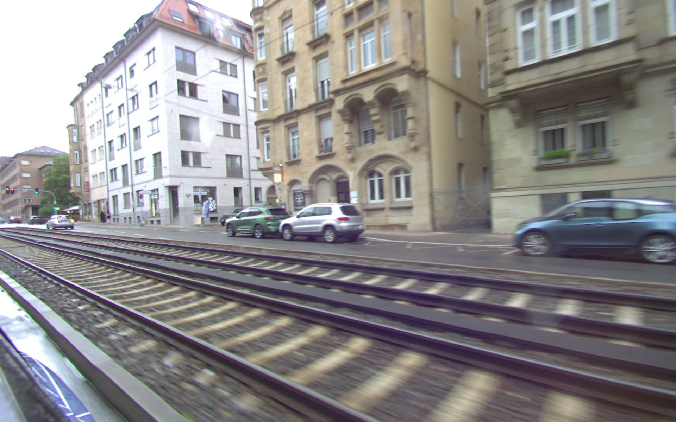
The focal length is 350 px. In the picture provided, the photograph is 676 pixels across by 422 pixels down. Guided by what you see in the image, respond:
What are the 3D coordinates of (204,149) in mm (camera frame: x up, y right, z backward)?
(6286, -13782, -37603)

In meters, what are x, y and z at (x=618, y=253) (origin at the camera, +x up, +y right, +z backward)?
(-1.03, 6.99, -8.62)

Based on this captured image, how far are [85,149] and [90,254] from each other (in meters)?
50.8

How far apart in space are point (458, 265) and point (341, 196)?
1368cm

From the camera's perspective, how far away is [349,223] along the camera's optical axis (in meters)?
14.6

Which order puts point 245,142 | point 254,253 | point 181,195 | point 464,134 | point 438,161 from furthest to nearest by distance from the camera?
point 245,142 → point 181,195 → point 464,134 → point 438,161 → point 254,253

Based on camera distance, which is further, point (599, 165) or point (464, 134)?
point (464, 134)

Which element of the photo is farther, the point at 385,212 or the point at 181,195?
the point at 181,195

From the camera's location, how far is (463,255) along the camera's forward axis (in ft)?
33.8

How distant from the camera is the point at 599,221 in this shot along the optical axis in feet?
28.8

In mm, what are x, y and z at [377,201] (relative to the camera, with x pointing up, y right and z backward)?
(431, 2487, -19306)

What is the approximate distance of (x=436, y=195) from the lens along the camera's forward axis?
56.5ft

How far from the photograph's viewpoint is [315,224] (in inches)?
601

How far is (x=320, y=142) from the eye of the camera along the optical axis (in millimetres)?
21437

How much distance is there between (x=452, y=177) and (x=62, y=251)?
1896 cm

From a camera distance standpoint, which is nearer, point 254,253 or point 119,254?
point 254,253

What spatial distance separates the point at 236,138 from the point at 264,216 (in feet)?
84.4

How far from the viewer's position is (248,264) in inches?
393

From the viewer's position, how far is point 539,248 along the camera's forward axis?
31.7 ft

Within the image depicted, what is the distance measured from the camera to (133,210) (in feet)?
133

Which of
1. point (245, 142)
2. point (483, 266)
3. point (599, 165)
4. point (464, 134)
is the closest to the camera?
point (483, 266)

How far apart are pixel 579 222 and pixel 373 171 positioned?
11.1 meters

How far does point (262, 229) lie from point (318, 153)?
630 cm
